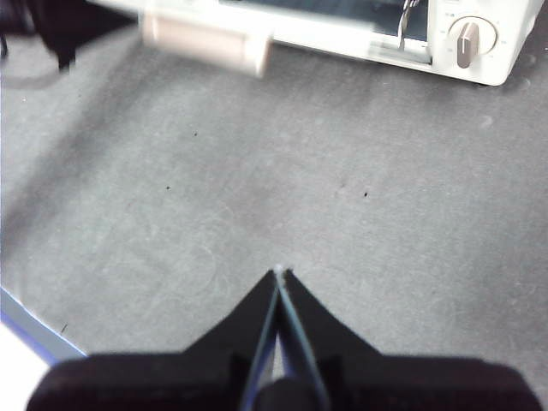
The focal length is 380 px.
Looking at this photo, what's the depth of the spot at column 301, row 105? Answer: 43.3 cm
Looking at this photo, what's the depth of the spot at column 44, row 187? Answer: 49.2 cm
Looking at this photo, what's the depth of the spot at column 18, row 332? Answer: 40.9 cm
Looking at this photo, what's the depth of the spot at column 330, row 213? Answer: 36.8 cm
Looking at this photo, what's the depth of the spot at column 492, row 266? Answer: 30.9 cm
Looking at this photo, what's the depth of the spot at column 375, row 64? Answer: 42.8 cm
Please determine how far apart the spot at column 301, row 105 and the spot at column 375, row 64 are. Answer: 9.2 cm
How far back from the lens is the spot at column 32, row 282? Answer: 43.3 cm
